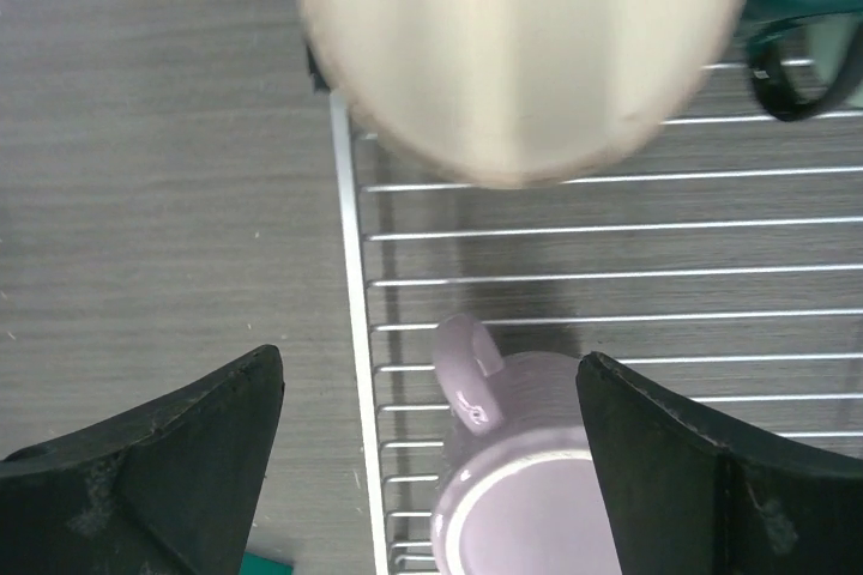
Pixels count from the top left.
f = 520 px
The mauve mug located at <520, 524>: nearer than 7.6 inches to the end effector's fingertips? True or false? True.
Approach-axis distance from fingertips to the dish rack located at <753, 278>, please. About 0.113 meters.
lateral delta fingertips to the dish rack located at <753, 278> 0.184 meters right to line up with the dish rack located at <753, 278>.
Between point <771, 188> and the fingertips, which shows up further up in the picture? Point <771, 188> is further up in the picture.
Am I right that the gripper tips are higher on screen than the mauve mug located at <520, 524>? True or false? True.
